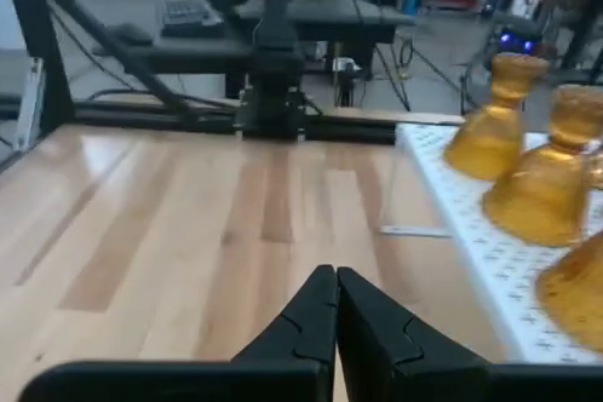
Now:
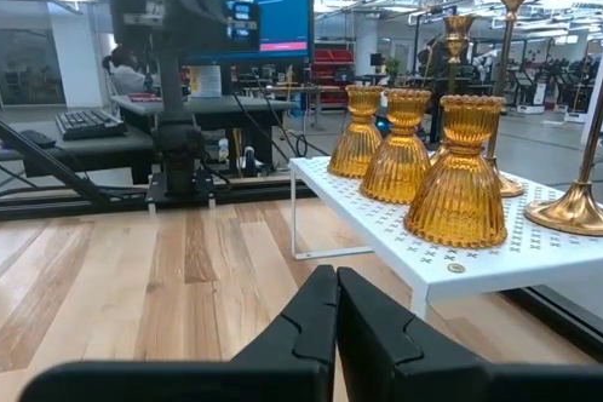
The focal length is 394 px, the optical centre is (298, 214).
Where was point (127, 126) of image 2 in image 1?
[226, 25]
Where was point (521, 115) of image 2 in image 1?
out of view
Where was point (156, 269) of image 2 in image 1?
[234, 216]
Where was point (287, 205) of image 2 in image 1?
[383, 156]
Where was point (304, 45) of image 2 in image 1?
out of view
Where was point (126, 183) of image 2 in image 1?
[218, 94]
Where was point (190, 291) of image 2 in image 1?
[265, 251]
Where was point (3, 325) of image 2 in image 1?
[91, 254]
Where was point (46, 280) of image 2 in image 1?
[131, 208]
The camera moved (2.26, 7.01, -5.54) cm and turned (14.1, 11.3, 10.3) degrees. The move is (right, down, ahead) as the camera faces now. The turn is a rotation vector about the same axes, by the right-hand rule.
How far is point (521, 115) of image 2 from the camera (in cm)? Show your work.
Match in image 1: out of view, so can't triangulate
Depth by eye ≈ 468.5 cm
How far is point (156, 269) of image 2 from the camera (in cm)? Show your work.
Match in image 1: (234, 216)
Lens distortion: small
With the camera's turn undone = (234, 216) rotated by (-14.1, -11.3, -10.3) degrees = (157, 338)
Shift in y = 338 - 269 = 69 px
Pixels from centre = 338 - 214 = 124 px
Depth = (focal length * move down - pixels from centre * move ahead) / shift = (394 * 7.01 - 124 * (-5.54)) / 69 = (2761.94 - (-686.96)) / 69 = 3448.9 / 69 = 50.0 cm
